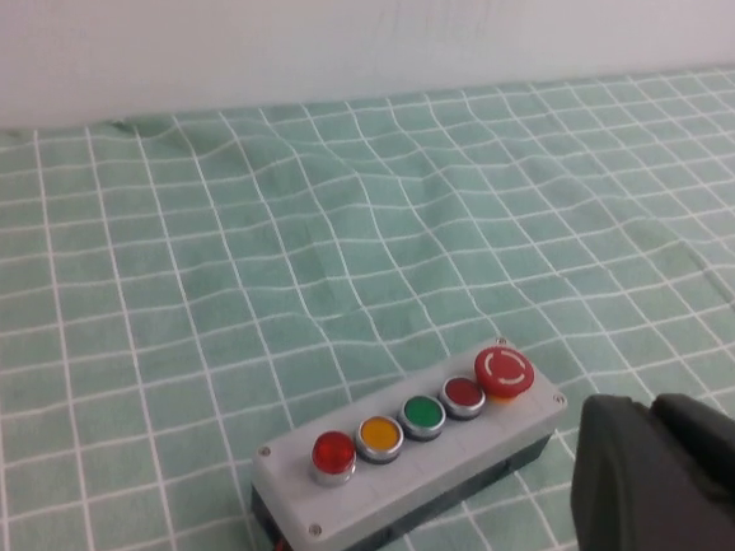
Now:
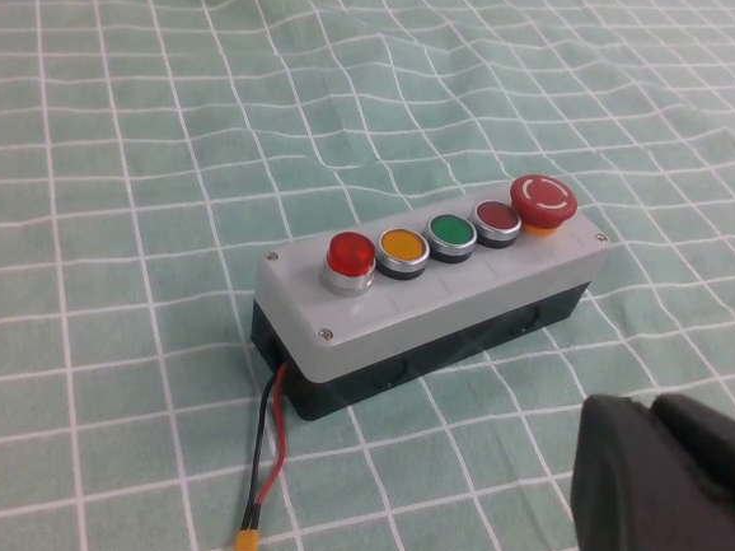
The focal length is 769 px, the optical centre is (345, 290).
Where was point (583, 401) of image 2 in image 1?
[552, 547]
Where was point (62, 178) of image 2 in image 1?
[75, 359]
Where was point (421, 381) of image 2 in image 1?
[406, 538]
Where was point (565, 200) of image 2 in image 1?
[523, 372]
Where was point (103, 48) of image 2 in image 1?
[104, 213]
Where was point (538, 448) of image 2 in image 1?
out of view
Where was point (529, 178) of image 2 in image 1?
[490, 352]
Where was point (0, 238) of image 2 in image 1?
[24, 428]
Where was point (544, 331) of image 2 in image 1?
[516, 475]
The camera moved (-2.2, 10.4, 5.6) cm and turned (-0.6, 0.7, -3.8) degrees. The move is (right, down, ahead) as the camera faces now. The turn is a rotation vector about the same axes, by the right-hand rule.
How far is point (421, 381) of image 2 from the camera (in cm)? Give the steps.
Match in image 1: (406, 538)
Lens distortion: small
With the camera's turn undone = (406, 538) rotated by (0.6, -0.7, 3.8) degrees = (380, 532)
Disparity in y = 532 - 381 = 151 px
Pixels from centre = 532 - 290 = 242 px
Depth = (focal length · move down - pixels from centre · move ahead) / disparity = (769 · 10.4 - 242 · 5.6) / 151 = (7997.6 - 1355.2) / 151 = 6642.4 / 151 = 44.0 cm
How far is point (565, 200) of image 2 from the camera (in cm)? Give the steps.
Match in image 1: (523, 372)
Lens distortion: small
With the camera's turn undone = (523, 372) rotated by (0.6, -0.7, 3.8) degrees = (507, 375)
Disparity in y = 375 - 200 = 175 px
Pixels from centre = 375 - 290 = 85 px
Depth = (focal length · move down - pixels from centre · move ahead) / disparity = (769 · 10.4 - 85 · 5.6) / 175 = (7997.6 - 476) / 175 = 7521.6 / 175 = 43.0 cm
